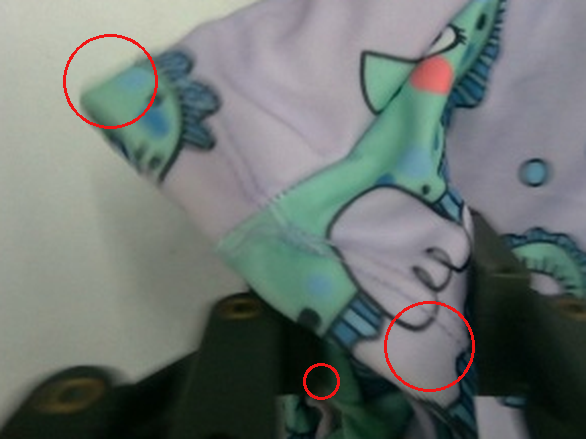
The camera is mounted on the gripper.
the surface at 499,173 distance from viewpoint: 9.3 cm.
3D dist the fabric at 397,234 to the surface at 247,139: 2.9 cm.
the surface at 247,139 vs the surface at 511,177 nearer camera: The surface at 247,139.
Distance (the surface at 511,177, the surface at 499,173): 0.3 cm.
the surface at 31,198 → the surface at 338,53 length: 8.3 cm.
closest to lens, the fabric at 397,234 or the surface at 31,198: The fabric at 397,234.
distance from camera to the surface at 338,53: 7.8 cm.
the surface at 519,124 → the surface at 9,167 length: 12.0 cm.
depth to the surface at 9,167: 11.4 cm.
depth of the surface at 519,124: 9.1 cm.
